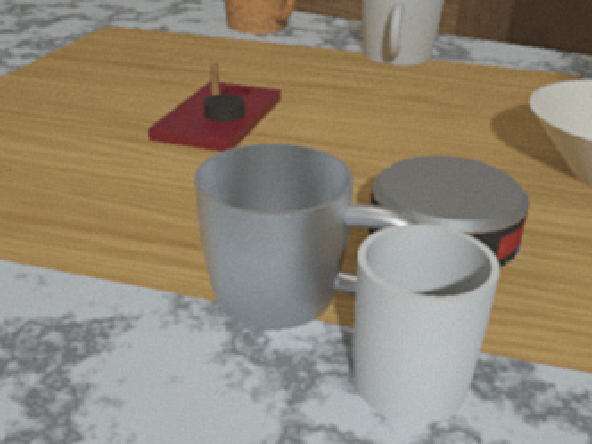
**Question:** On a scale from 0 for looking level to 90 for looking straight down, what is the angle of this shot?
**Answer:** About 30°.

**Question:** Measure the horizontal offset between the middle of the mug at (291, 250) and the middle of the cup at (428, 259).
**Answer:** About 3.4 inches.

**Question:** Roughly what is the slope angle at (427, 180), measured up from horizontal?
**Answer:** About 0°.

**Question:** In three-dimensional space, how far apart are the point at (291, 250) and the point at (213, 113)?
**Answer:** About 9.7 inches.

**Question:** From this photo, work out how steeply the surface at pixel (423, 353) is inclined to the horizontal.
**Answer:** About 88°.

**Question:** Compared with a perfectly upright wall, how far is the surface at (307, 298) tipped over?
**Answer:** About 9°.

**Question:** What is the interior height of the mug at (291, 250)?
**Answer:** About 2.4 inches.

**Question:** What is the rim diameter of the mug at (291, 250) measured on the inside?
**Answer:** About 2.7 inches.

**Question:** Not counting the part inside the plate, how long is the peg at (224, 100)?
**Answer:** About 0.4 inches.

